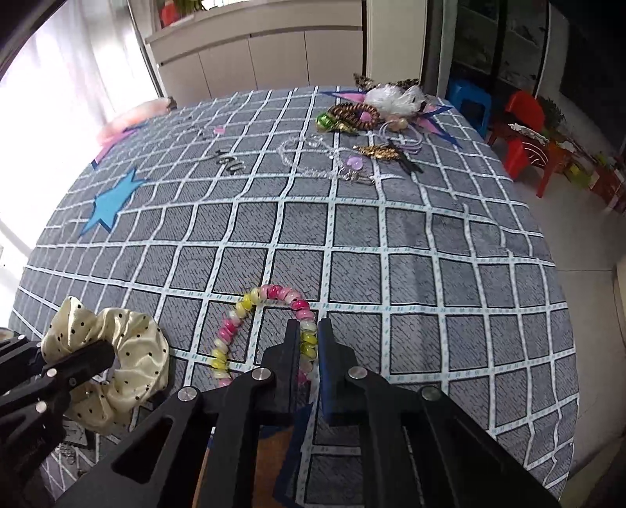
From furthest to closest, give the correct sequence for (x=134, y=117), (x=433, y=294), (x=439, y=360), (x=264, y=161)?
1. (x=134, y=117)
2. (x=264, y=161)
3. (x=433, y=294)
4. (x=439, y=360)

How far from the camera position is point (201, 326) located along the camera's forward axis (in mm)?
144

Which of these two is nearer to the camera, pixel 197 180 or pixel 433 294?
pixel 433 294

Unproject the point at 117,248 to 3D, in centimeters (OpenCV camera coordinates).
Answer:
(-19.1, -1.9, 18.8)

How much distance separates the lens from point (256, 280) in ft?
0.52

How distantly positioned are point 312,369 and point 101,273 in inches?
8.51

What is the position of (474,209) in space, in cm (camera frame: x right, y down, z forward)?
(15.7, -5.4, 18.0)

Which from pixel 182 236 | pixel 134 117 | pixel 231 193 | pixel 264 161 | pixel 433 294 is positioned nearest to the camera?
pixel 433 294

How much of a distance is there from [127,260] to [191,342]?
11.3 cm

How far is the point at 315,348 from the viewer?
13.1 centimetres

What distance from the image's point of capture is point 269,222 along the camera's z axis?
183 millimetres

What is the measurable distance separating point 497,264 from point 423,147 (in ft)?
0.53

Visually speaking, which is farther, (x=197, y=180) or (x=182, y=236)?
(x=197, y=180)

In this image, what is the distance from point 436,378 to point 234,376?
120 millimetres

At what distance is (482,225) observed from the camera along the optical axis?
0.17 metres

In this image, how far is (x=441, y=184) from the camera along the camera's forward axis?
19.9cm

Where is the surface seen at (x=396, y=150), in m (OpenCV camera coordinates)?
(0.095, -0.124, 0.221)

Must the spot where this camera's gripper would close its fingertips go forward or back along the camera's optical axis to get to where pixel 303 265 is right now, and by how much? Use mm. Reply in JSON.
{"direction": "forward", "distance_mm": 32}

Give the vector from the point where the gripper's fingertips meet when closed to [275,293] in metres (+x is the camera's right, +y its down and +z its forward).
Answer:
(-0.020, -0.020, 0.019)

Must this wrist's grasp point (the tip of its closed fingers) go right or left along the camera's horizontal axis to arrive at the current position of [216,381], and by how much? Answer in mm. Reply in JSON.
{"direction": "left", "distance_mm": 55}

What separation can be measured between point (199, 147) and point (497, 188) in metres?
0.36

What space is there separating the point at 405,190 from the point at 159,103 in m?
1.24

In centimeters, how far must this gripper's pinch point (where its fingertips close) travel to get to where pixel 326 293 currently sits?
3.1

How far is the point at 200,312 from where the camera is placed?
0.15m

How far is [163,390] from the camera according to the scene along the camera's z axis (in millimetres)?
121

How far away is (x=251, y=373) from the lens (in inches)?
3.04

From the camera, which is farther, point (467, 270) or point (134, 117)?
point (134, 117)
